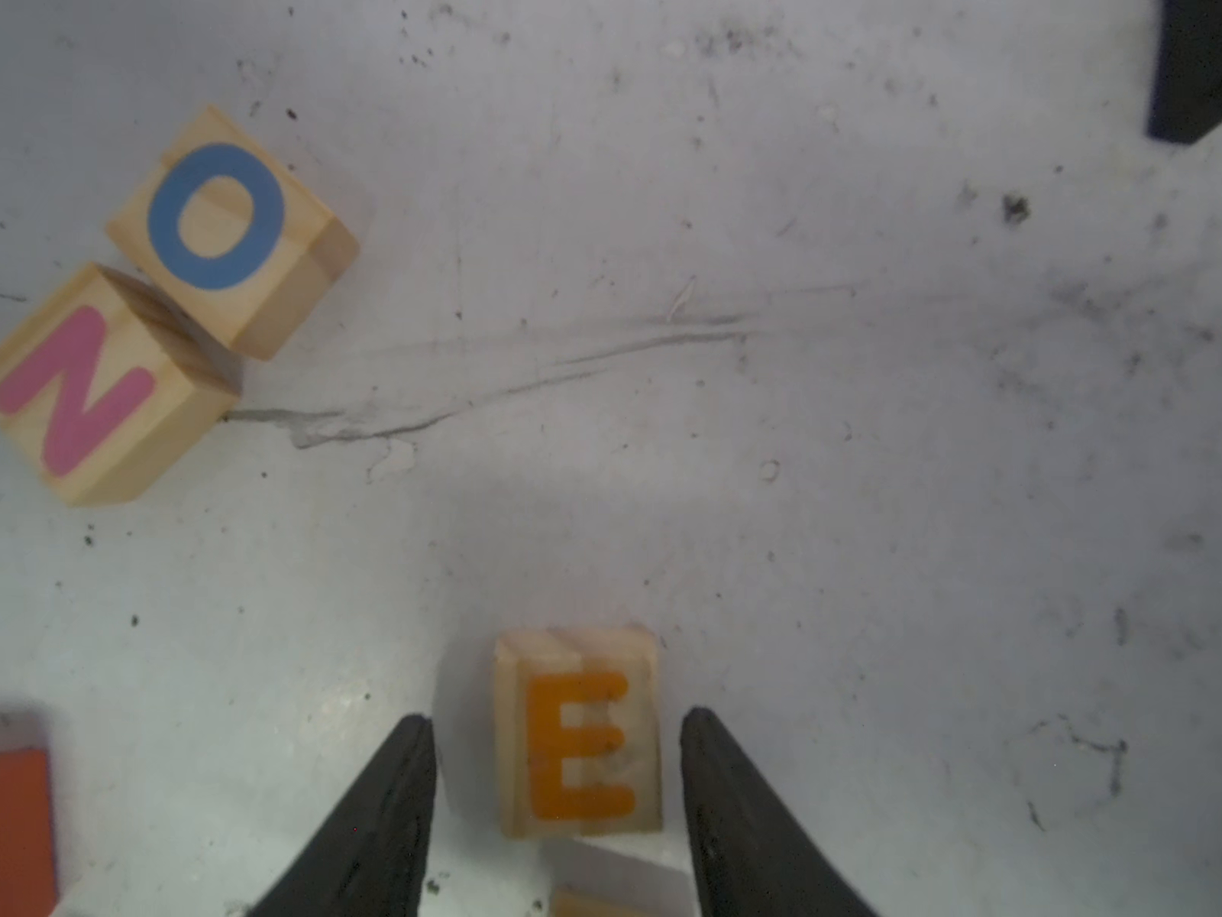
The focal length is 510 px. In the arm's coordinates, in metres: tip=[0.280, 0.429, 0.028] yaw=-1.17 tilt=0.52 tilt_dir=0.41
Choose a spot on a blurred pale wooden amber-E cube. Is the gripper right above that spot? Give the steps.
Blurred pale wooden amber-E cube: at (579, 735)
Where the gripper would land: (556, 744)
Gap right in the image ≈ 0.004 m
Gap up in the image ≈ 0.004 m
Image right, in the arm's axes = (cos(yaw), sin(yaw)) = (cos(-1.17), sin(-1.17)) = (0.390, -0.921)
Image up, in the arm's axes = (-sin(yaw), cos(yaw)) = (0.921, 0.390)
Move = gap right × image right + gap up × image up = 0.004 × (0.390, -0.921) + 0.004 × (0.921, 0.390) = (0.005, -0.002) m
Goal = tip + move = (0.280, 0.429) + (0.005, -0.002) = (0.285, 0.427) m
Length of the move = √(0.005² + (-0.002)²) = 0.005 m
Lined up (within 0.02 m)? 0.005 < 0.02, so yes
